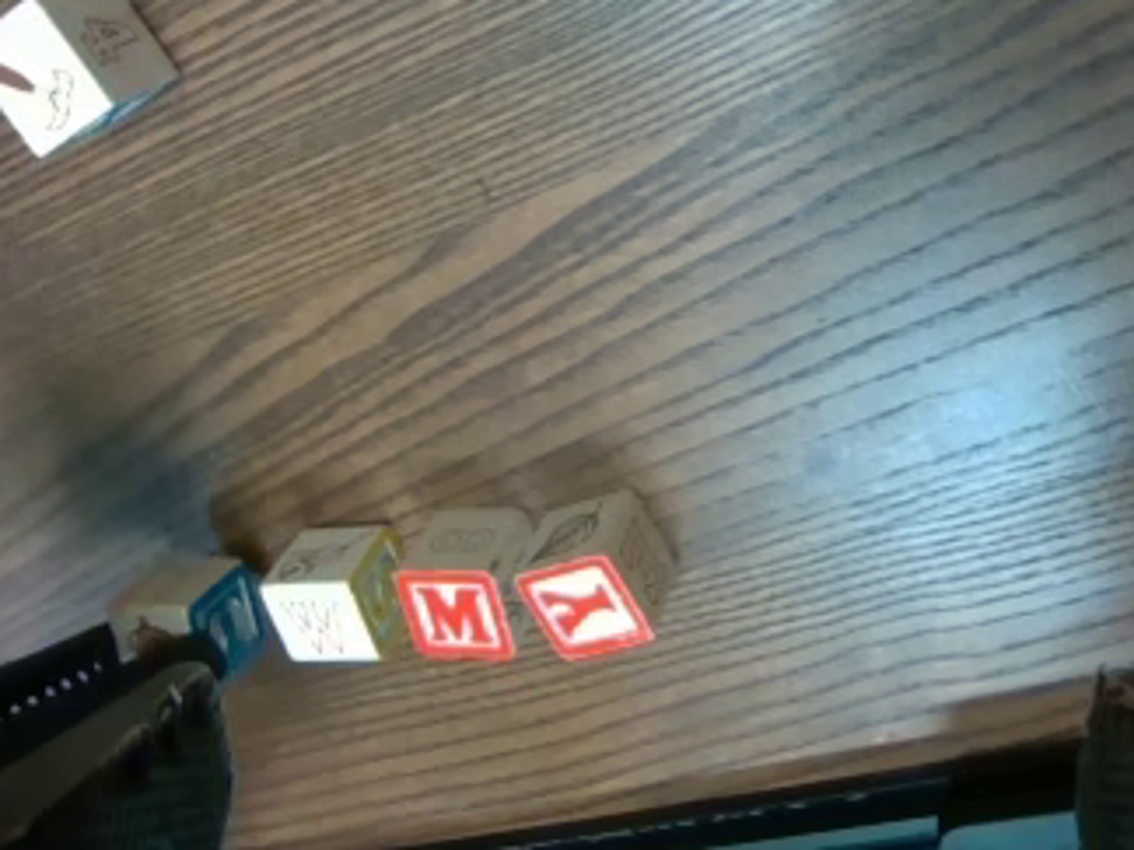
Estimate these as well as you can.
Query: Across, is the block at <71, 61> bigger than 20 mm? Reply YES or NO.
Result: YES.
